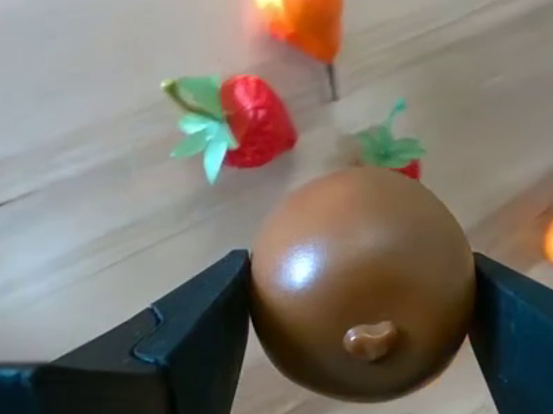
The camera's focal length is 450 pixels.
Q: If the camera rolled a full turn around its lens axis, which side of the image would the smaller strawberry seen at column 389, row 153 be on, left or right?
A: right
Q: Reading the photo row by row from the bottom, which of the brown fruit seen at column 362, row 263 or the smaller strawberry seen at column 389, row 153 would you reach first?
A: the brown fruit
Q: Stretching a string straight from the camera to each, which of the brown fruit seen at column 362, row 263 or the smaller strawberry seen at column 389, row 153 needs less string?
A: the brown fruit
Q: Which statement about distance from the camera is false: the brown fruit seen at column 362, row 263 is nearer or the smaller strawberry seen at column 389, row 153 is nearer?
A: the smaller strawberry is nearer
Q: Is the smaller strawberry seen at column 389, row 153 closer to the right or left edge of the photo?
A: right
